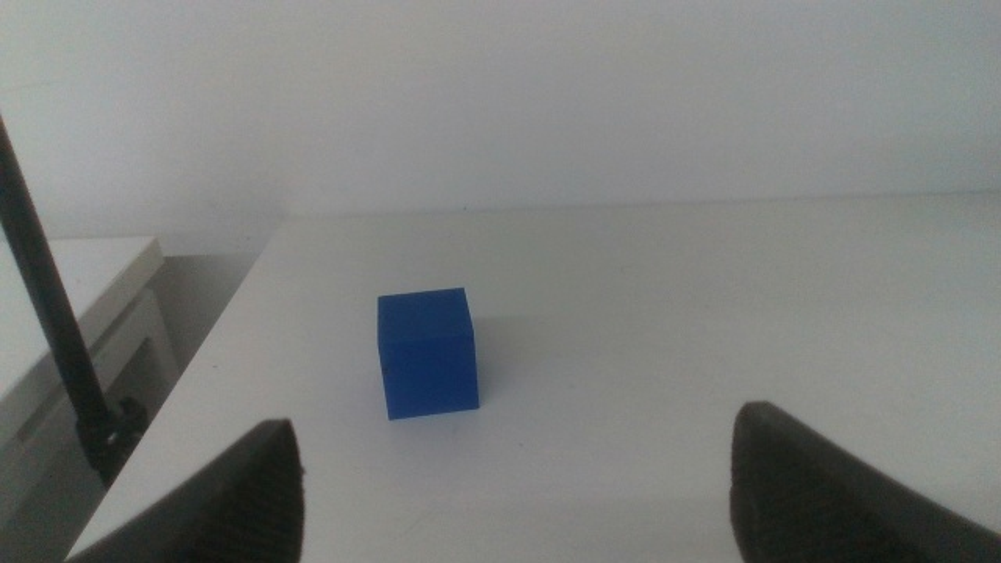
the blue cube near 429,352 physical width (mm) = 47
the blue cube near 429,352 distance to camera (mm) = 361
